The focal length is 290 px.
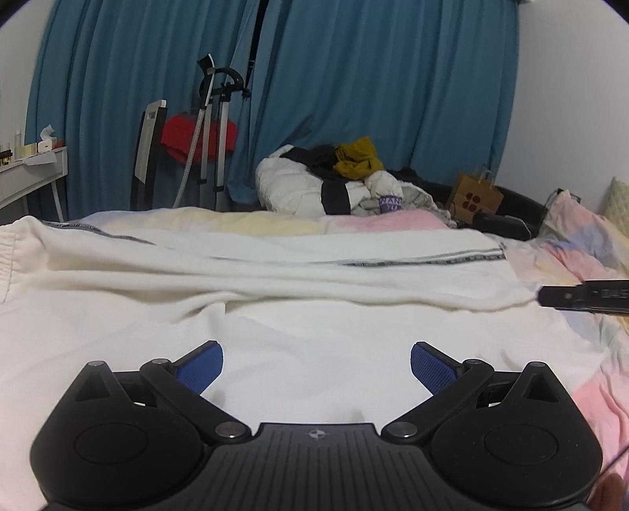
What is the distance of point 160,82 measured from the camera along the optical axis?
1162 mm

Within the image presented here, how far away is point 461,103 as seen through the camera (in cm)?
139.7

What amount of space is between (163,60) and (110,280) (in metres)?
1.539

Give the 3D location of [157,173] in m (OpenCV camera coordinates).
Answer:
(-0.894, -0.563, 1.380)

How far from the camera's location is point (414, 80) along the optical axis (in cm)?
133.5

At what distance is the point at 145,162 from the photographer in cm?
105.4

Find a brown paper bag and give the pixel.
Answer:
[477, 196]

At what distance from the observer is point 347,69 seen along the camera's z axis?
4.276ft

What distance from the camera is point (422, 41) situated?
1.223 meters

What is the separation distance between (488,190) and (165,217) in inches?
63.71

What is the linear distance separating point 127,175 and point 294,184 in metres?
1.047

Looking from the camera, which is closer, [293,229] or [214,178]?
[293,229]

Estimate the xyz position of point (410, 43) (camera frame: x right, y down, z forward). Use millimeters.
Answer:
(529, -1330, 1228)

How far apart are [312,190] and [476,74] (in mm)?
1357

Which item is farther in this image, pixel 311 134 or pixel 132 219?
pixel 311 134

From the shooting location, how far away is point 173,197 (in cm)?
145.4

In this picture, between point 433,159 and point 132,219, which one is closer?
point 132,219

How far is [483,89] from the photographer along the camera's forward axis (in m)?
1.348
